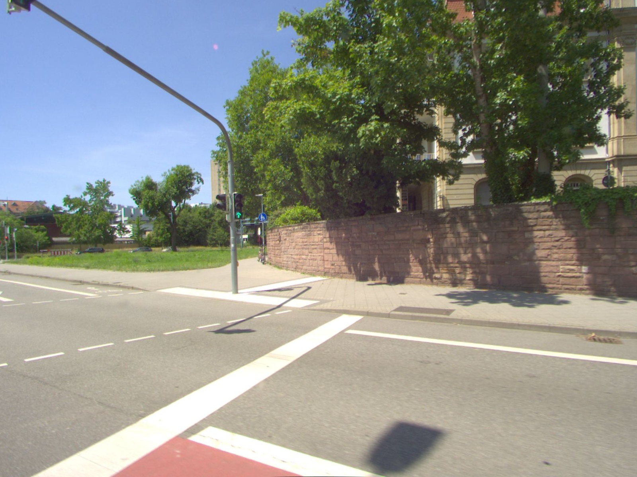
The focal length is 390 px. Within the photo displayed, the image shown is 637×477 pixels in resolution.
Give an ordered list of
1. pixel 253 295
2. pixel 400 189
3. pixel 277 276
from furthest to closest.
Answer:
pixel 277 276 → pixel 400 189 → pixel 253 295

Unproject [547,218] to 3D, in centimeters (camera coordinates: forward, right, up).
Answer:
(1021, 599, 49)

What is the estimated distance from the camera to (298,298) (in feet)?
37.1

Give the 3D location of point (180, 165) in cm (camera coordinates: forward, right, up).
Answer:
(5029, -1770, 903)

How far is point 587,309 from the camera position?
8262 millimetres

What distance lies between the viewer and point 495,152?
37.7ft

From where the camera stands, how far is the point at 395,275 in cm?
1353

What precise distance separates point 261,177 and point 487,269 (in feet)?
92.2

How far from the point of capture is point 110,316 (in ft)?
28.8

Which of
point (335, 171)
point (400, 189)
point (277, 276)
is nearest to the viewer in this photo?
point (335, 171)

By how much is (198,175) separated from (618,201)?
4692 centimetres

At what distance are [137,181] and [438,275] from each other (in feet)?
153

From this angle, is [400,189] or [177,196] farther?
[177,196]

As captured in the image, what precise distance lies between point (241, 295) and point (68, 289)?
25.4ft

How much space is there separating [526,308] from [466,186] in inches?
800

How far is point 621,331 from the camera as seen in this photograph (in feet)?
21.3

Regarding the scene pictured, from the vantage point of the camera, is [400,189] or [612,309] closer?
[612,309]

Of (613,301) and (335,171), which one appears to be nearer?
(613,301)

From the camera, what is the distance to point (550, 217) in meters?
10.2

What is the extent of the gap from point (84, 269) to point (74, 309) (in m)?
16.7

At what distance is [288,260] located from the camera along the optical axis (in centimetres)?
2020

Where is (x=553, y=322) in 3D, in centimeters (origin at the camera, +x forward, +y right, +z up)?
(729, 441, -151)

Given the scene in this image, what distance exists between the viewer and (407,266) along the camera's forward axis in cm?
1314
